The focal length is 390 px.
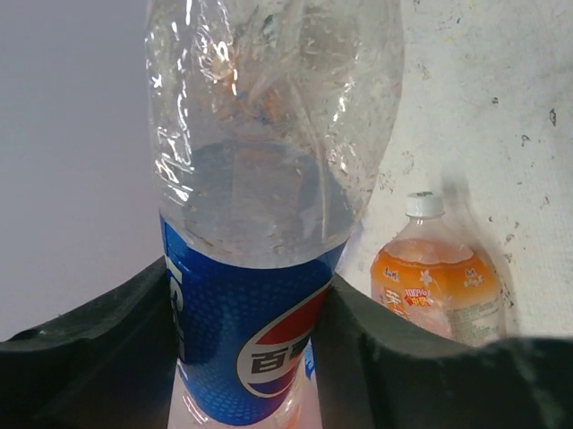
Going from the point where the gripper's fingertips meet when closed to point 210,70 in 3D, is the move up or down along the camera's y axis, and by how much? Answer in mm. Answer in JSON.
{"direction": "up", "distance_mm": 50}

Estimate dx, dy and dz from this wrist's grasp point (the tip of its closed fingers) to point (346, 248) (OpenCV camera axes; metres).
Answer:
(0.099, 0.028, 0.403)

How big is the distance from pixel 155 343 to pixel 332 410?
0.051m

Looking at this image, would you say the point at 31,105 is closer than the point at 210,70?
No

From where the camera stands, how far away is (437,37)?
336 mm

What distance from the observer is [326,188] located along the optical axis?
9.1cm

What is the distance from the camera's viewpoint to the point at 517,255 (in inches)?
12.36

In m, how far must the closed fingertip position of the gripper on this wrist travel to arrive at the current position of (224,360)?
0.043

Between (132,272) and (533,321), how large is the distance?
0.591 m

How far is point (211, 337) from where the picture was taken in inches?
4.28

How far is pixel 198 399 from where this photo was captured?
0.135 m

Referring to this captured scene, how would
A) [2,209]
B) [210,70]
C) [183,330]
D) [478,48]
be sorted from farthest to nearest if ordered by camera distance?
1. [2,209]
2. [478,48]
3. [183,330]
4. [210,70]

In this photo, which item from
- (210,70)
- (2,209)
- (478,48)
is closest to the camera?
(210,70)

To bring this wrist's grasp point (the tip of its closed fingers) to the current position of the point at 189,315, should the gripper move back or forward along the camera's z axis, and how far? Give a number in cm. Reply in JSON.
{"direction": "back", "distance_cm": 4.0}

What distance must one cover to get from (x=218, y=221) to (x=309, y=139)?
28mm

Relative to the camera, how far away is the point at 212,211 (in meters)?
0.089

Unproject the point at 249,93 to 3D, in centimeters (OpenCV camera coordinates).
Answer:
(-0.8, -2.6, 8.3)

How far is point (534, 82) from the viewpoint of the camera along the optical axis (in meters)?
0.273

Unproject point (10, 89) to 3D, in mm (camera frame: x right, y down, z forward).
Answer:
(-471, -213, 623)

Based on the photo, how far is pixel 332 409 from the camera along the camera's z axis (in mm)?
100

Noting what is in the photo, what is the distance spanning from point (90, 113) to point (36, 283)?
1.016 ft

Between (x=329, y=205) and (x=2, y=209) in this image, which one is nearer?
(x=329, y=205)

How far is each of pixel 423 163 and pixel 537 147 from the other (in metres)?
0.110

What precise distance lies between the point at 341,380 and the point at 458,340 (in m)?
0.265

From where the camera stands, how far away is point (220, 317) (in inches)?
4.05

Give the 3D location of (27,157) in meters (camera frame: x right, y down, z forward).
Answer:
(-0.441, -0.097, 0.624)

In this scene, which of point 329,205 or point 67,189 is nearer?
point 329,205
